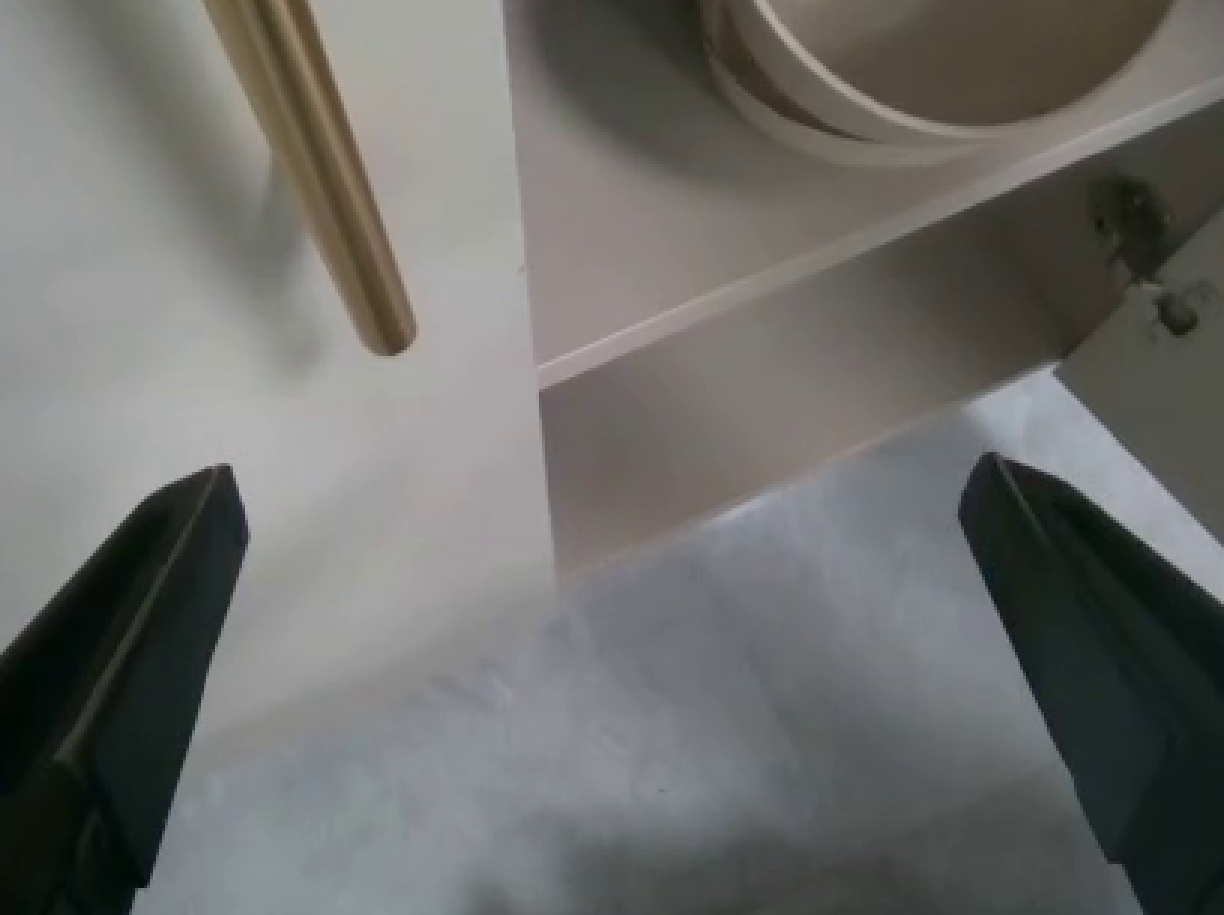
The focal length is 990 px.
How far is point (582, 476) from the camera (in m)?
0.593
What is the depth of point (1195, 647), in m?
0.089
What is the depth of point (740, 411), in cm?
60.3
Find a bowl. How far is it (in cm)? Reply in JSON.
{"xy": [908, 64], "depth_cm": 34.2}
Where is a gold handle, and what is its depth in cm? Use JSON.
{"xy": [303, 79], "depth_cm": 12.6}
